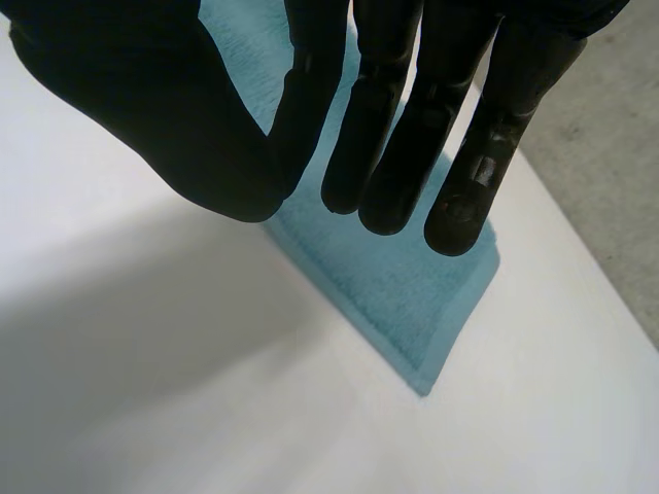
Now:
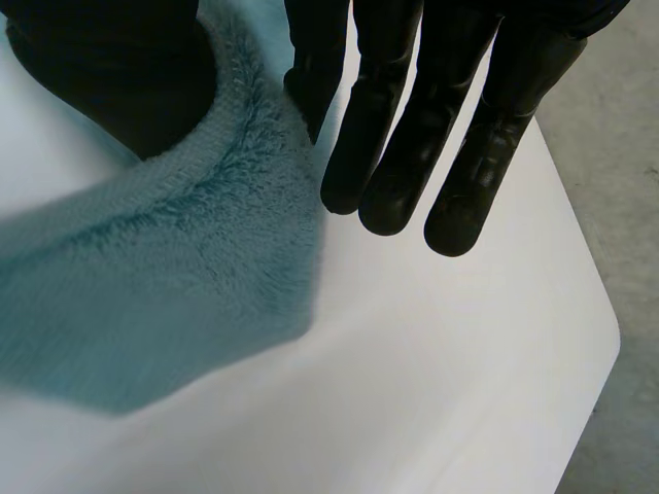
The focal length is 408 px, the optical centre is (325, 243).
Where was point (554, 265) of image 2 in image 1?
[616, 345]
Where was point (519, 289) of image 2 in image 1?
[597, 380]
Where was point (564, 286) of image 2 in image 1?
[632, 367]
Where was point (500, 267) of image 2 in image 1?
[574, 359]
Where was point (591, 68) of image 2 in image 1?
[599, 148]
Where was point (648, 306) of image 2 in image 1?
out of view
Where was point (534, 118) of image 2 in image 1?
[552, 198]
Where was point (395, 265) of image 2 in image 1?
[488, 379]
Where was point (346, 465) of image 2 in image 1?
out of view
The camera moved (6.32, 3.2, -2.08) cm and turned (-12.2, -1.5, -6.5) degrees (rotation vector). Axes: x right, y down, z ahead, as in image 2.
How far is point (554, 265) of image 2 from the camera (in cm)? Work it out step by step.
In image 1: (616, 345)
Lens distortion: small
Corrected for the turn = (616, 345) rotated by (12.2, 1.5, 6.5) degrees = (613, 289)
Shift in x = 613 - 554 = 59 px
Pixels from centre = 613 - 325 = 288 px
Depth = (focal length × move right - pixels from centre × move ahead) / shift = (408 × 6.32 - 288 × (-2.08)) / 59 = (2578.56 - (-599.04)) / 59 = 3177.6 / 59 = 53.9 cm
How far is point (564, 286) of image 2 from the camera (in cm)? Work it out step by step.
In image 1: (632, 367)
Lens distortion: small
Corrected for the turn = (632, 367) rotated by (12.2, 1.5, 6.5) degrees = (623, 311)
Shift in x = 623 - 564 = 59 px
Pixels from centre = 623 - 325 = 298 px
Depth = (focal length × move right - pixels from centre × move ahead) / shift = (408 × 6.32 - 298 × (-2.08)) / 59 = (2578.56 - (-619.84)) / 59 = 3198.4 / 59 = 54.2 cm
